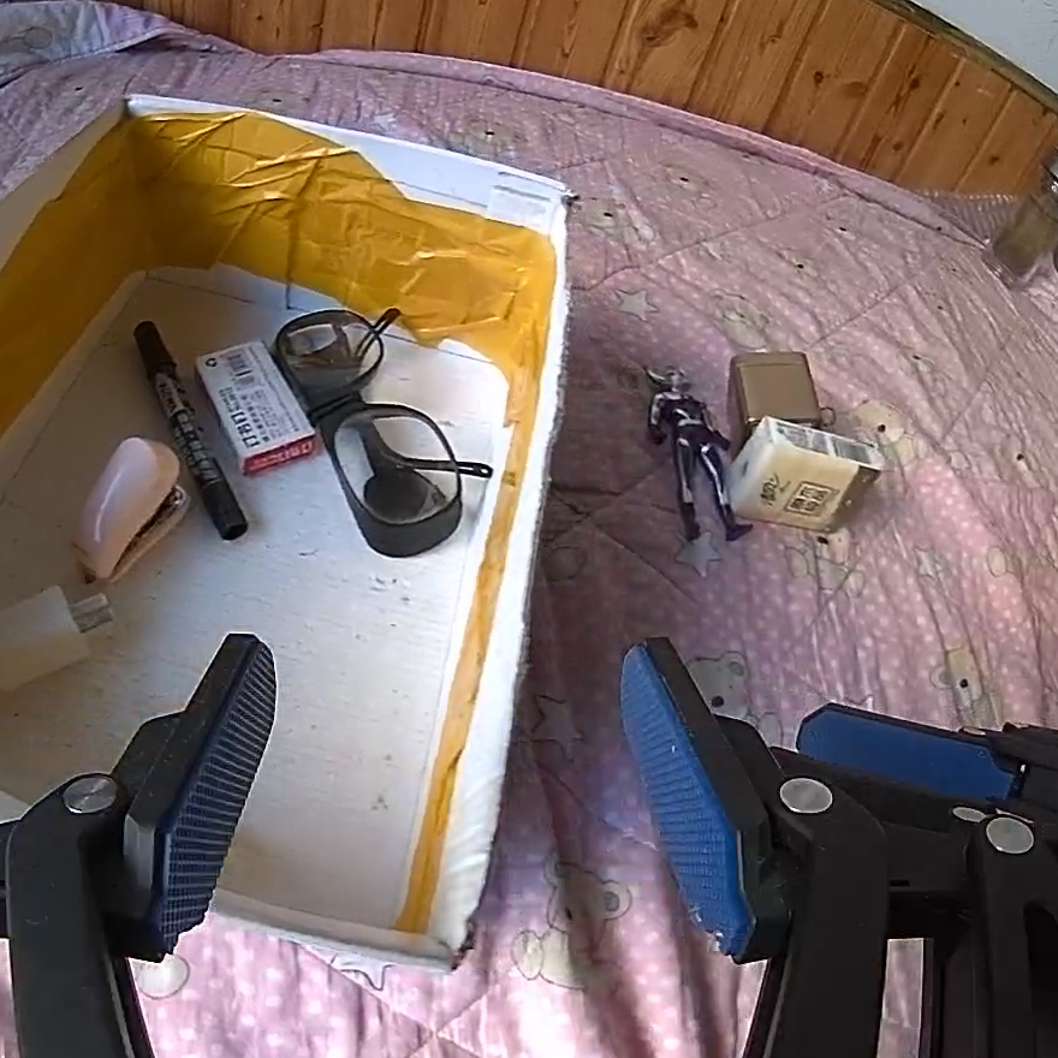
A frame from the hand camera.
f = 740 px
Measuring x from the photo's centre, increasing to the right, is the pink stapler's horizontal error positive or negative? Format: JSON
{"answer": "negative"}

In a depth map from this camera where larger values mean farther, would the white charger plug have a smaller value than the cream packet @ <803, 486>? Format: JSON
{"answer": "yes"}

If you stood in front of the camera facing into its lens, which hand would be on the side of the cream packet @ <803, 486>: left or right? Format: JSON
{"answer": "left"}

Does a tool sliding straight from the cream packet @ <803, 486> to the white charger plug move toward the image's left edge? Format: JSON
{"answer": "yes"}

